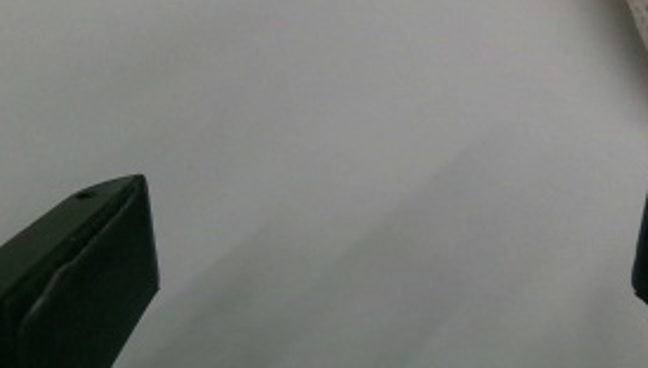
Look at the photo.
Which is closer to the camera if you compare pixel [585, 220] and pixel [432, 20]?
pixel [585, 220]
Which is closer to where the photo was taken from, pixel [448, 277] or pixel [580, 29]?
pixel [448, 277]
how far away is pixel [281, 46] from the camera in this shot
about 16.4 cm
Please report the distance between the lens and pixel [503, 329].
about 13.6 cm
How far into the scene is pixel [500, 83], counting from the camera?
about 16.6 cm
